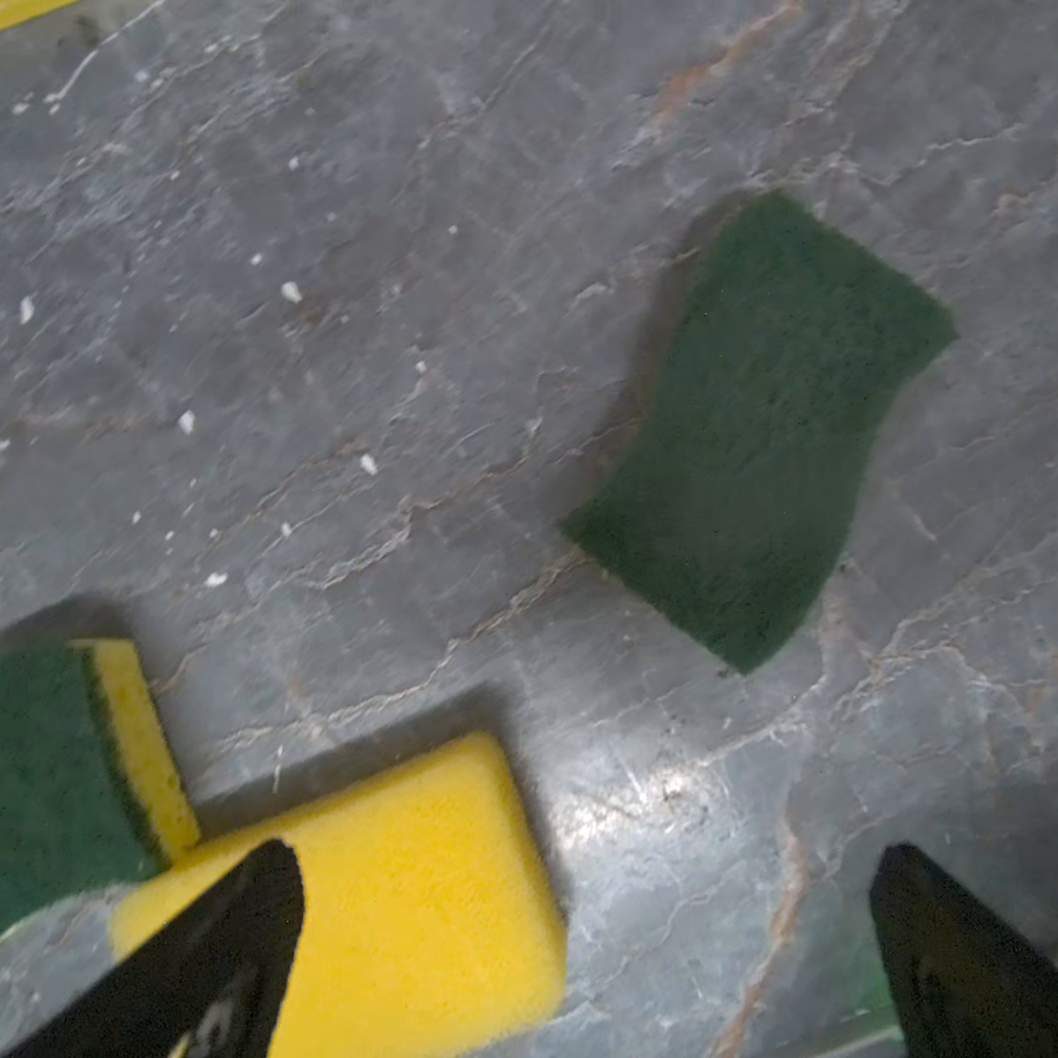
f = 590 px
Prompt: Seen from behind a backlit sign showing this photo, does the yellow sponge located at (430,943) appear to the right or left of the dark-green scourer located at (719,517)? Answer in JSON.
Response: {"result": "right"}

Prompt: Counting sideways only, which of the yellow sponge located at (430,943) or the dark-green scourer located at (719,517) sits farther from the left side of the frame? Answer in JSON.
Response: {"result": "the dark-green scourer"}

